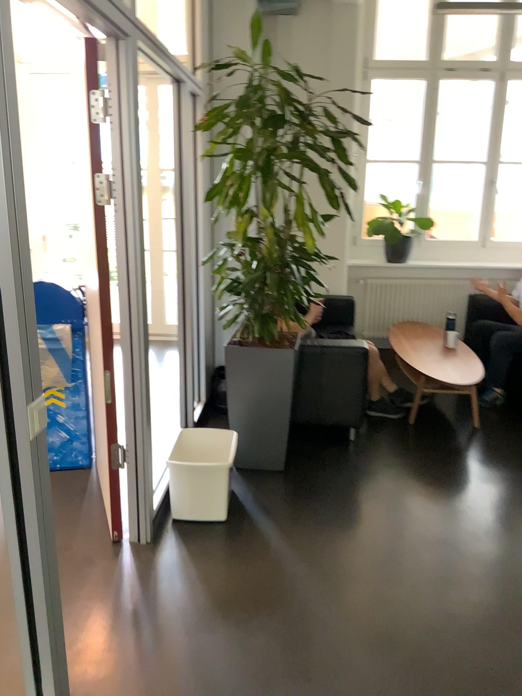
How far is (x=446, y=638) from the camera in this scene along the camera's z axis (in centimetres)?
210

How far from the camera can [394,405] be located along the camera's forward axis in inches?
167

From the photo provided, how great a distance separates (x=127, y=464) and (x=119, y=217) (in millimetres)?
1054

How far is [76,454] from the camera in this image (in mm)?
3244

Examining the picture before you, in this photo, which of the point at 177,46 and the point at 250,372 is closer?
the point at 250,372

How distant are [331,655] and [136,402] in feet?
4.01

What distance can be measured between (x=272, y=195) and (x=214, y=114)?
1.56 feet

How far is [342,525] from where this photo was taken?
282cm

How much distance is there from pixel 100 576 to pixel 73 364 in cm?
119

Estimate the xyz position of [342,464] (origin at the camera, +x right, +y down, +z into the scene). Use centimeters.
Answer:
(49, 74, 343)

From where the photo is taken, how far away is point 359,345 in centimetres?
358

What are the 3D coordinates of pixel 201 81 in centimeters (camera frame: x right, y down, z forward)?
(-36, -160, 359)

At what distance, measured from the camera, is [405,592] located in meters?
2.34

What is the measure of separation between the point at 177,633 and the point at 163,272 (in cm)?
192

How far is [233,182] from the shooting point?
2.88 meters

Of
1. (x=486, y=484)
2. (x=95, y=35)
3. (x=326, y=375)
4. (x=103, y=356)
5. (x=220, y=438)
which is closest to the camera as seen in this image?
(x=95, y=35)

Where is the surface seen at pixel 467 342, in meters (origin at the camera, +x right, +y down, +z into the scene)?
(1.71, 0.02, 4.78)

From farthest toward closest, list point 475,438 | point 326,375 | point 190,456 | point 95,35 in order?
point 475,438, point 326,375, point 190,456, point 95,35

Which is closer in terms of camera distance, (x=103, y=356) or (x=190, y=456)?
(x=103, y=356)

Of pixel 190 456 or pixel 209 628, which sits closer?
pixel 209 628

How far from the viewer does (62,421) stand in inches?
127

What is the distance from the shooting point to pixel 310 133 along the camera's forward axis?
9.61 feet

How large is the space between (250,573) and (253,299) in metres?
1.36
